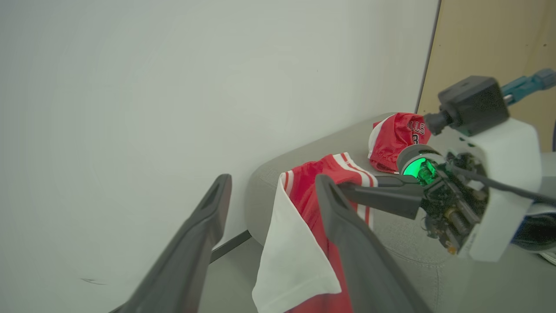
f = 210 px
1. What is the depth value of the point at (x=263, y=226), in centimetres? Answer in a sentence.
The point at (x=263, y=226) lies at roughly 58.7 cm from the camera.
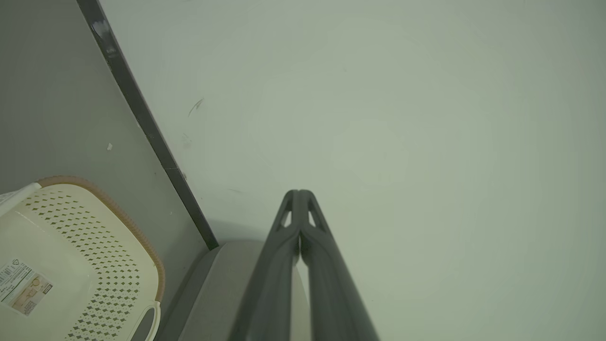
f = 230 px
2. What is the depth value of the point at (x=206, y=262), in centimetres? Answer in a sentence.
The point at (x=206, y=262) lies at roughly 64.4 cm from the camera.
